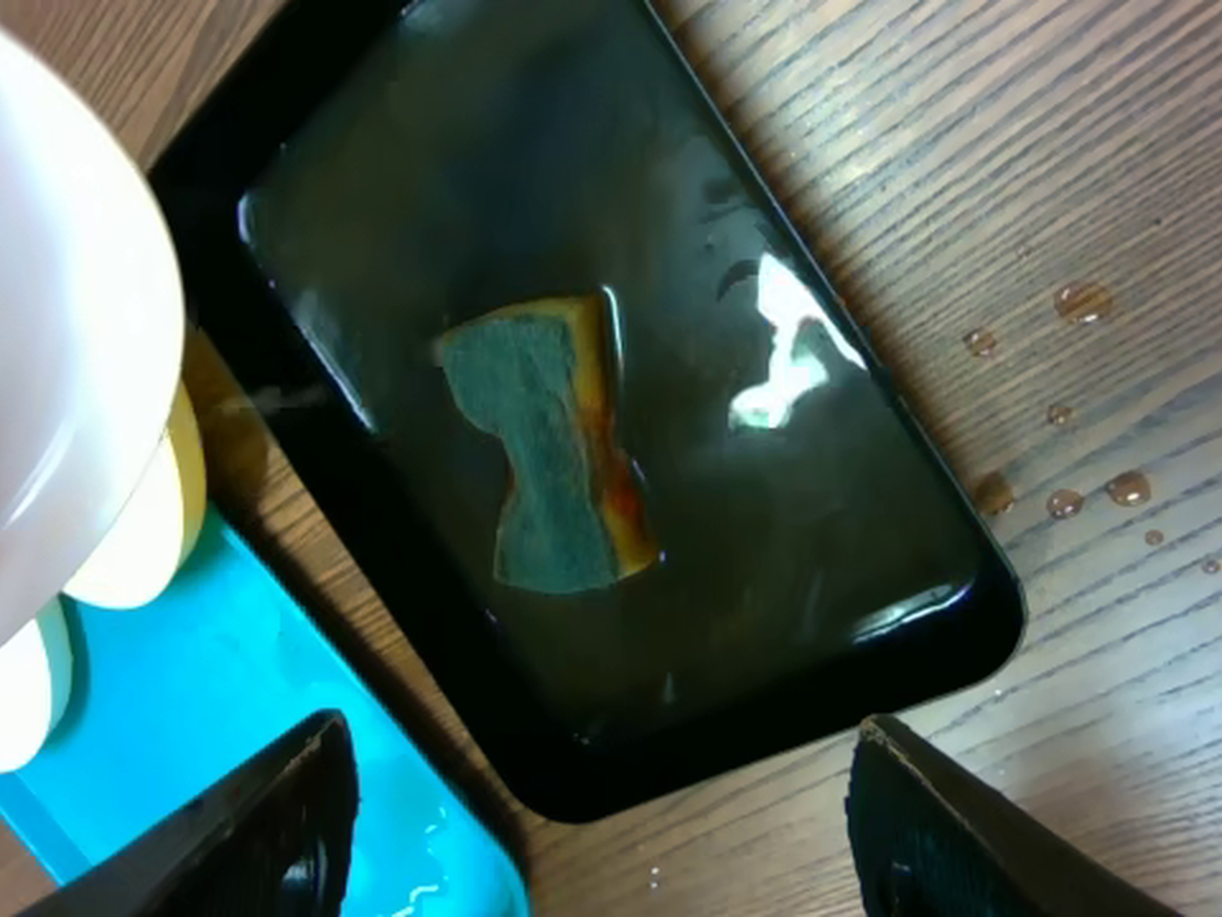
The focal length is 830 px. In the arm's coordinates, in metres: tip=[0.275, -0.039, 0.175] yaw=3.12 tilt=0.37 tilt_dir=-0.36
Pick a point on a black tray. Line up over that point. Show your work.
Black tray: pixel (813, 635)
Where the gripper would land: (802, 403)
Offset right in the image ≈ 0.010 m
Offset up in the image ≈ -0.079 m
Image right, in the arm's axes = (cos(yaw), sin(yaw)) = (cos(3.12), sin(3.12)) = (-1.000, 0.022)
Image up, in the arm's axes = (-sin(yaw), cos(yaw)) = (-0.022, -1.000)
Move = offset right × image right + offset up × image up = 0.010 × (-1.000, 0.022) + (-0.079) × (-0.022, -1.000) = (-0.008, 0.079) m
Target = tip + move = (0.275, -0.039) + (-0.008, 0.079) = (0.267, 0.040) m
Distance to move = √((-0.008)² + 0.079²) = 0.079 m
Lined up already (within 0.02 m)? 0.079 ≥ 0.02, so no
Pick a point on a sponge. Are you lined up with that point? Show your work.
Sponge: pixel (551, 447)
Where the gripper would land: (802, 403)
Offset right in the image ≈ -0.075 m
Offset up in the image ≈ -0.017 m
Image right, in the arm's axes = (cos(yaw), sin(yaw)) = (cos(3.12), sin(3.12)) = (-1.000, 0.022)
Image up, in the arm's axes = (-sin(yaw), cos(yaw)) = (-0.022, -1.000)
Move = offset right × image right + offset up × image up = -0.075 × (-1.000, 0.022) + (-0.017) × (-0.022, -1.000) = (0.075, 0.015) m
Target = tip + move = (0.275, -0.039) + (0.075, 0.015) = (0.350, -0.024) m
Distance to move = √(0.075² + 0.015²) = 0.076 m
Lined up (within 0.02 m)? 0.076 ≥ 0.02, so no
